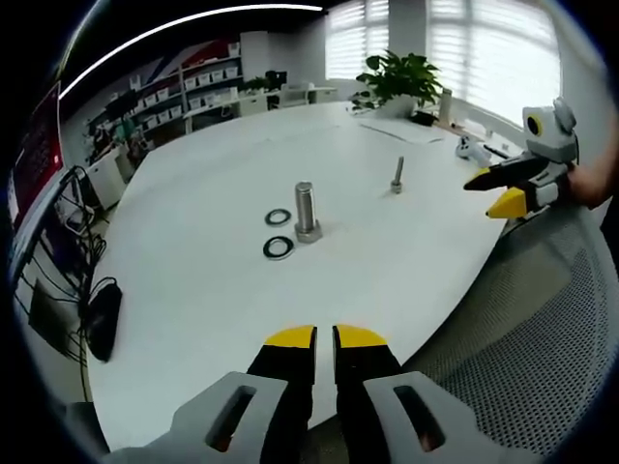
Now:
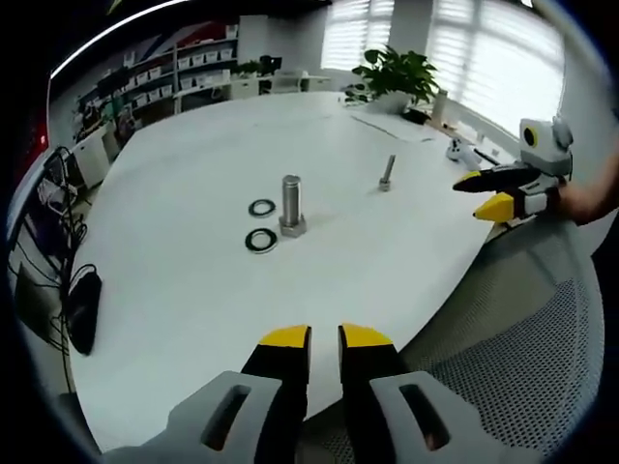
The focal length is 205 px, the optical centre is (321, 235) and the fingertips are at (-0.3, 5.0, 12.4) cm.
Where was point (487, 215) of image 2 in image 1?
[500, 212]
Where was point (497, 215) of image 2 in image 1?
[510, 211]
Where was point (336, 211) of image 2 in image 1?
[350, 216]
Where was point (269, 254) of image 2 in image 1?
[286, 260]
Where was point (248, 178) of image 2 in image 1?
[262, 190]
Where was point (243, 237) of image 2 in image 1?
[260, 246]
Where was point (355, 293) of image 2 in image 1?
[370, 295]
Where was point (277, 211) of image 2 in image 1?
[292, 219]
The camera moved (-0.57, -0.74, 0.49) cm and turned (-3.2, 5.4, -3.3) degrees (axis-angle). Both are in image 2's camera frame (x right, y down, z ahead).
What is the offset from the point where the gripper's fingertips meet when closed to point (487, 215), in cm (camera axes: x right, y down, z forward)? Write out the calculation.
Same point in image 1: (500, 212)
Lens distortion: too large to triangulate
Depth ~ 16.3 cm
Right of the camera ~ 17.5 cm
Down from the camera ~ -2.2 cm
From the fingertips = (right, down, depth) - fingertips = (17.5, -2.2, 16.3) - (-0.3, 5.0, 12.4) = (17.8, -7.2, 3.9) cm
Is that point where the fingertips would close? no
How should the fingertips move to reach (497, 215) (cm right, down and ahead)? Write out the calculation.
Same point in image 1: (510, 211)
Lens distortion: too large to triangulate
Depth ~ 15.6 cm
Right of the camera ~ 18.5 cm
Down from the camera ~ -2.2 cm
From the fingertips = (right, down, depth) - fingertips = (18.5, -2.2, 15.6) - (-0.3, 5.0, 12.4) = (18.8, -7.2, 3.2) cm
Is that point where the fingertips would close? no
